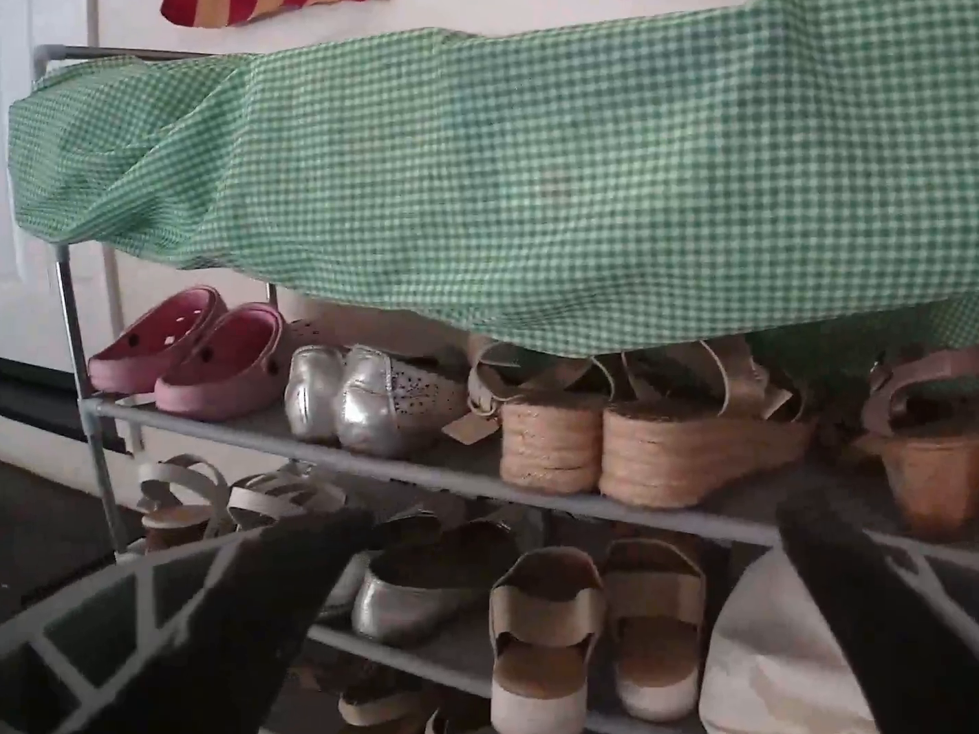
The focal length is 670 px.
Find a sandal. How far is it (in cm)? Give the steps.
Location: (550, 605)
Endpoints: (492, 645), (594, 645)
Size in the image = 594 - 492 = 102 px
Physical size ≈ 7.3 cm
Depth = focal length * physical size / size in the image = 670 * 7.3 / 102 = 48.0 cm
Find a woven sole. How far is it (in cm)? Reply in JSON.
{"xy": [665, 454], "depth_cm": 38.3}
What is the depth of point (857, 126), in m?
0.271
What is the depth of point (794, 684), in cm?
39.0
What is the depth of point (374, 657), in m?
0.533
